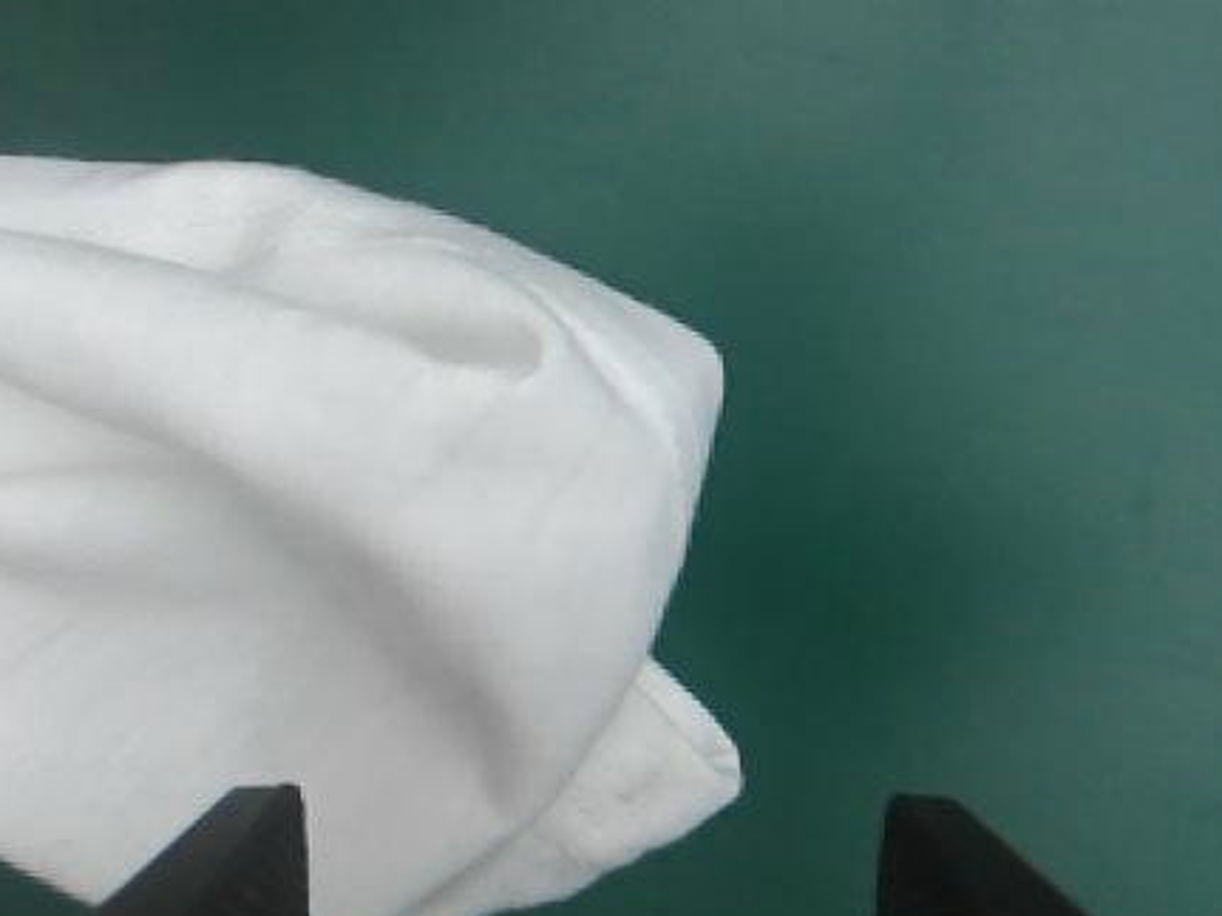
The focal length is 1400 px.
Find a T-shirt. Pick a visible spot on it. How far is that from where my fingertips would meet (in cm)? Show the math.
Where the fingertips would meet: at (590, 892), depth ≈ 12.2 cm
T-shirt: at (182, 506), depth ≈ 16.2 cm
Ahead = object depth − fingertip depth = 16.2 − 12.2 = 4.0 cm
Right of the fingertips ≈ -4.7 cm
Down from the fingertips ≈ -3.4 cm
Distance = √(ahead² + right² + down²) = √(4.0² + (-4.7)² + (-3.4)²) = 7.0 cm
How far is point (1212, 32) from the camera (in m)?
0.165
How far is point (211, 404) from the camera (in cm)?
14.6
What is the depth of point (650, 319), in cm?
16.5
